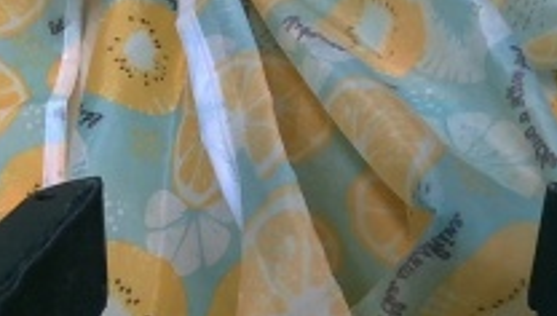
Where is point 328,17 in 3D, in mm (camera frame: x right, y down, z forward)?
(17, -50, 208)

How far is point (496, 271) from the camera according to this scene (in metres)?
0.158

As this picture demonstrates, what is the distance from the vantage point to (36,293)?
7.0cm

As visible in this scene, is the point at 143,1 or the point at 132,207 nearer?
the point at 132,207

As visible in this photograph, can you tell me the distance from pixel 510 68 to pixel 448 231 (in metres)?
0.054

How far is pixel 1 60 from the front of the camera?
23.0cm

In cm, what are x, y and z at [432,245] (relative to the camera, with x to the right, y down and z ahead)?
(4.2, 2.4, 16.1)

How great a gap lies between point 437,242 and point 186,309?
2.87 inches

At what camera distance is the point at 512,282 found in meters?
0.158

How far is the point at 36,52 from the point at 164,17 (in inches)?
2.39

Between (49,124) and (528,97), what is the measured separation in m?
0.168

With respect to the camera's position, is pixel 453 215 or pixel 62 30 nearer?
pixel 453 215

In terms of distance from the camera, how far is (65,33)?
0.241 metres

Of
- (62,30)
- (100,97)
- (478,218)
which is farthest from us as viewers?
(62,30)

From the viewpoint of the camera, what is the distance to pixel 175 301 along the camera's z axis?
6.48 inches

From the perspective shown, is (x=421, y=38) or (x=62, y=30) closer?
(x=421, y=38)

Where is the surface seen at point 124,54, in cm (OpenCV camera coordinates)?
(-5.3, -3.6, 20.0)

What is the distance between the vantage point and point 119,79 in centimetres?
19.5

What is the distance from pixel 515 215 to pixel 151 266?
0.339ft

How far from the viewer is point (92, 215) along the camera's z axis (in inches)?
3.47

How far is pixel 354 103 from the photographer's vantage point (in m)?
0.182

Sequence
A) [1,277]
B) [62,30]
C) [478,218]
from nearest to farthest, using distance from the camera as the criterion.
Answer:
[1,277], [478,218], [62,30]
